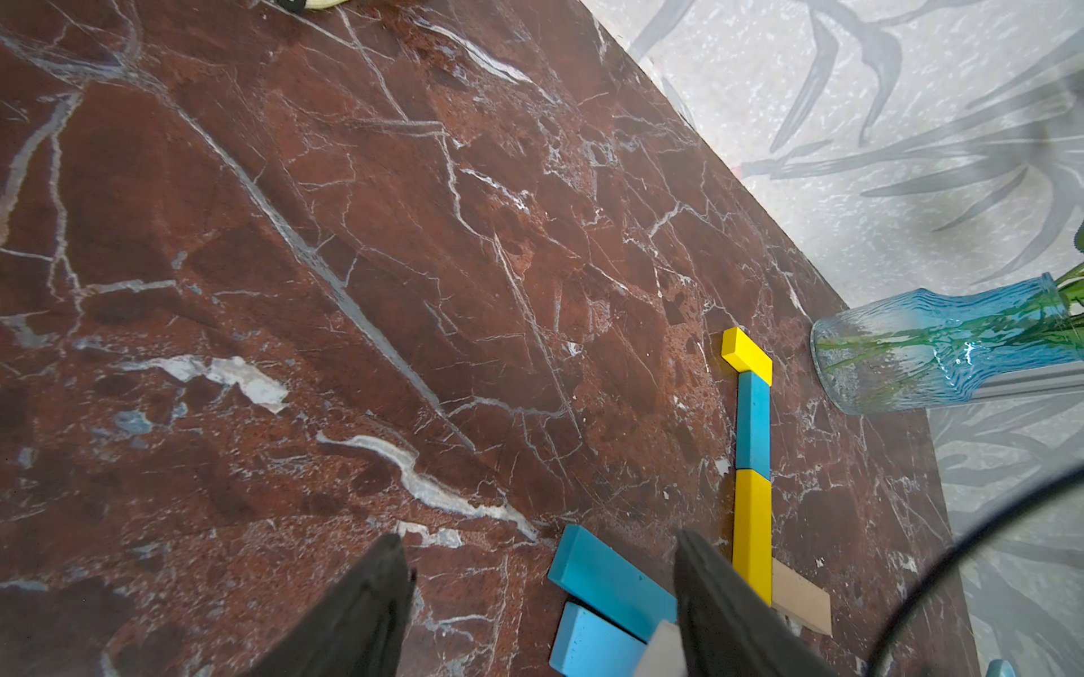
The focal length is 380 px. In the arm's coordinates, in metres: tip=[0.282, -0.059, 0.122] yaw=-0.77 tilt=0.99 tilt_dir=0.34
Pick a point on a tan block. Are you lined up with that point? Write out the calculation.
Tan block: pixel (801, 598)
Spot straight below the gripper: (409, 526)
Gap right in the image ≈ 0.323 m
Gap up in the image ≈ -0.063 m
Image right, in the arm's axes = (cos(yaw), sin(yaw)) = (cos(-0.77), sin(-0.77)) = (0.718, -0.696)
Image up, in the arm's axes = (-sin(yaw), cos(yaw)) = (0.696, 0.718)
Move = gap right · image right + gap up · image up = 0.323 · (0.718, -0.696) + (-0.063) · (0.696, 0.718) = (0.188, -0.270) m
New position = tip + move = (0.282, -0.059) + (0.188, -0.270) = (0.470, -0.329) m
Distance to move = √(0.188² + (-0.270)²) = 0.329 m
Lined up (within 0.02 m)? 0.329 ≥ 0.02, so no
